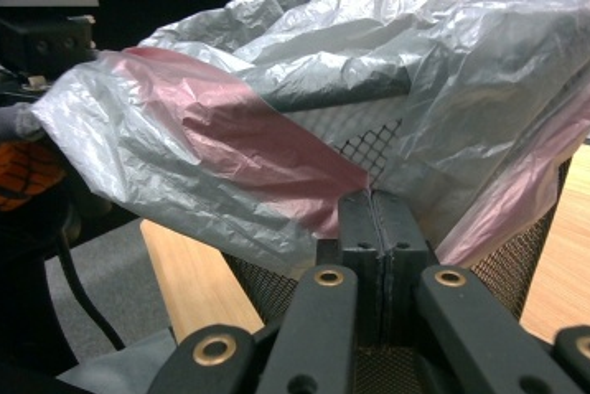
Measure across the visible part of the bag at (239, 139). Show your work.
True size ≈ 19.2 cm
Edges: (55, 139), (582, 139)
Apparent size = 582 - 55 = 527 px
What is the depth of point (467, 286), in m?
0.07
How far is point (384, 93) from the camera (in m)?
0.10
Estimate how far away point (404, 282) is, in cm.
8.1
